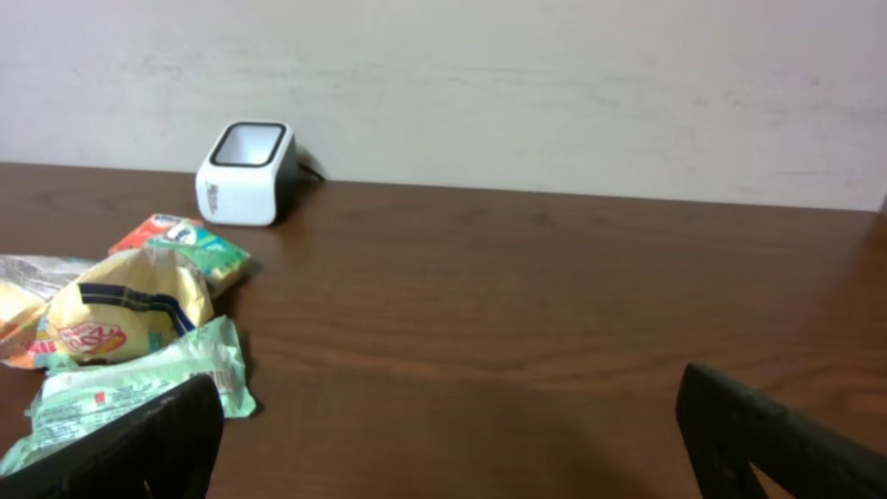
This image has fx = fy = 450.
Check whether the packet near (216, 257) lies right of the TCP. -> no
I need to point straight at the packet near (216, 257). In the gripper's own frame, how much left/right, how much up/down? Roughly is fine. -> It's 8 inches left and 4 inches down.
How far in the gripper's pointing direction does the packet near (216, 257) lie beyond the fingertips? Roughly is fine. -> I'd say 11 inches.
